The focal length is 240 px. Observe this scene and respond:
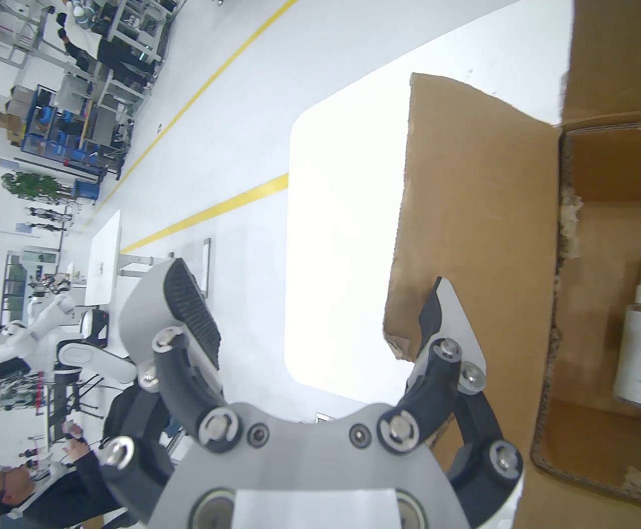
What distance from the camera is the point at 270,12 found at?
5.821 ft

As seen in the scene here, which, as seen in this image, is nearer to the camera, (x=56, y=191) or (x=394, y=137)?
(x=394, y=137)

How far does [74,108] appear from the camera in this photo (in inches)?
139.22

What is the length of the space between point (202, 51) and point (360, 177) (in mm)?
3335

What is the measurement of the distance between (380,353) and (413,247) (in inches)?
11.58

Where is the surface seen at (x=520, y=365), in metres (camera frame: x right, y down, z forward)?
(0.129, 0.061, 0.141)

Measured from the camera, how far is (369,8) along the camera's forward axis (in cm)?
119.0

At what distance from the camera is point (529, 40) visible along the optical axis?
281 millimetres

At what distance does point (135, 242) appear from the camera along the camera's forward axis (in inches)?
124.00

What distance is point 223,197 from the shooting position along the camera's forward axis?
185.6 centimetres

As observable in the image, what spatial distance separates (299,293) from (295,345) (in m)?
0.106

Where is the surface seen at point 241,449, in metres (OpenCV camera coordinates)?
(-0.017, 0.043, 0.055)

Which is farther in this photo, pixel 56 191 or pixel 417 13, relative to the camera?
pixel 56 191

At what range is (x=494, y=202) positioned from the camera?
13.3 centimetres

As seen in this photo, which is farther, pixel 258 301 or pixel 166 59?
pixel 166 59

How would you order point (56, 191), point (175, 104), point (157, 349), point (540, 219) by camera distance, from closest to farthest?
point (157, 349), point (540, 219), point (175, 104), point (56, 191)

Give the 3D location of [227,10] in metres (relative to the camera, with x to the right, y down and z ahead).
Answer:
(-0.871, -2.640, 2.257)

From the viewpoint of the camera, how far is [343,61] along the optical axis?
1.265m

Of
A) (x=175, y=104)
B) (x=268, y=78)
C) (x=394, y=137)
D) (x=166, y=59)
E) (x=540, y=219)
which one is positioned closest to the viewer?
(x=540, y=219)

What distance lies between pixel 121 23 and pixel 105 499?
532.0cm

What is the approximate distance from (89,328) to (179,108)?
130.41 inches

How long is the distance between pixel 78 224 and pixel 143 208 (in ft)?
12.851

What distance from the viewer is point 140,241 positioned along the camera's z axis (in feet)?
9.858
